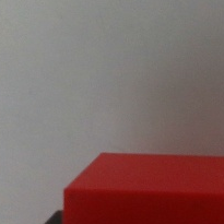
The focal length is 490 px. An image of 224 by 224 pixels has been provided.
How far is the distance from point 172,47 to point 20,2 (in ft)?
0.16

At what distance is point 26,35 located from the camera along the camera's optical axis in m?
0.16

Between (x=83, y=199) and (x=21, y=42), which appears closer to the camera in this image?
(x=83, y=199)

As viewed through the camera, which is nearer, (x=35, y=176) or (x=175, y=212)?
(x=175, y=212)

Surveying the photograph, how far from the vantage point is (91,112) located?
0.15 metres

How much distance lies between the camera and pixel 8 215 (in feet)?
0.53

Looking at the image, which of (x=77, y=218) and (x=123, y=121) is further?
(x=123, y=121)

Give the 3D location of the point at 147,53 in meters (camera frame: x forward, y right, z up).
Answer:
(0.152, 0.011, 0.018)

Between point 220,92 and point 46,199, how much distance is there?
64 millimetres

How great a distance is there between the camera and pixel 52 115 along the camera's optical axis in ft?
0.51

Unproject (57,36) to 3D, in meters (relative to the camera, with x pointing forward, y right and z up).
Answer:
(0.156, -0.017, 0.023)

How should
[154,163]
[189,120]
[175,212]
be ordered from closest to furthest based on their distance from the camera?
[175,212] → [154,163] → [189,120]

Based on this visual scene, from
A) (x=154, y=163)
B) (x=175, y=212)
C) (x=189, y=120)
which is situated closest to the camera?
(x=175, y=212)

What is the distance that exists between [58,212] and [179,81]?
5.8cm

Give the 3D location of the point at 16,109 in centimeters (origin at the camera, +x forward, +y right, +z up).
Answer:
(15.8, -3.0, 0.1)

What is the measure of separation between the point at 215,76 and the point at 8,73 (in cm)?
6.5

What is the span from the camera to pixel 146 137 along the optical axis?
153 mm

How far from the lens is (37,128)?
15.8cm

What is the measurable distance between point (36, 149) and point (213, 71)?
0.06 metres

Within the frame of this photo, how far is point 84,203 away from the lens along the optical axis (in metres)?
0.09

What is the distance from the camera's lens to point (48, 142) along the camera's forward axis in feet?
0.52

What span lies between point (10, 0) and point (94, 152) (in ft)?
0.18

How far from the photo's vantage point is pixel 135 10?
15.2 cm
